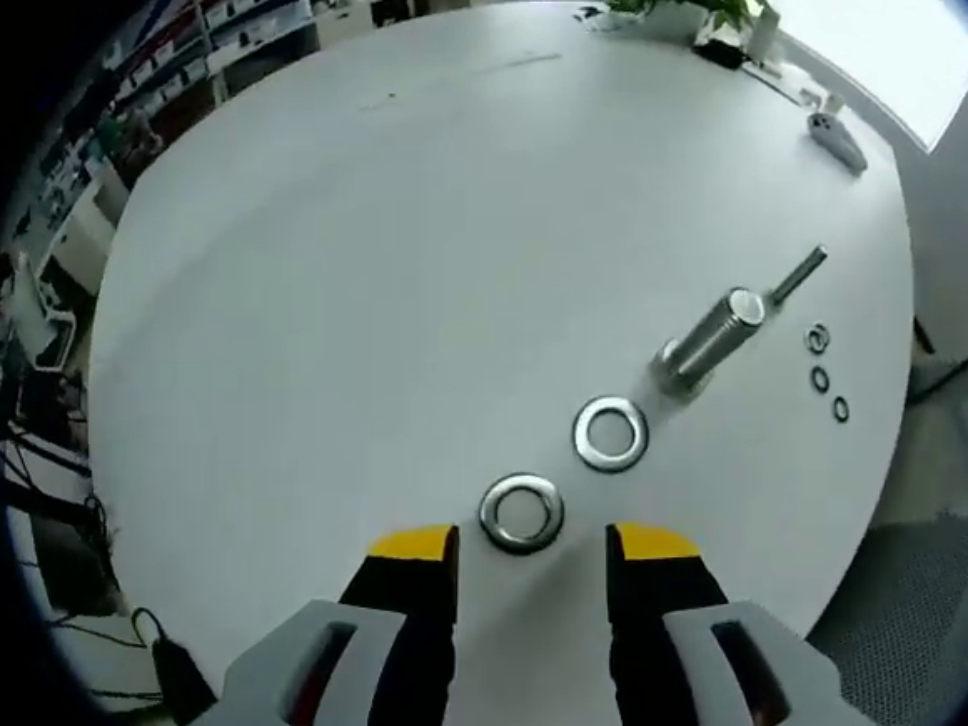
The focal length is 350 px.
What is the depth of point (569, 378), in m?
0.169
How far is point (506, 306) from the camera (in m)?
0.183
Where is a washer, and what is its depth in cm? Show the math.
Position in the image: (598, 459)
Edge pixels: (610, 396), (610, 471)
Apparent size = 471 - 396 = 75 px
Actual size ~ 3.5 cm
Depth = focal length * actual size / apparent size = 350 * 3.5 / 75 = 16.3 cm
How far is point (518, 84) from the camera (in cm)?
29.8
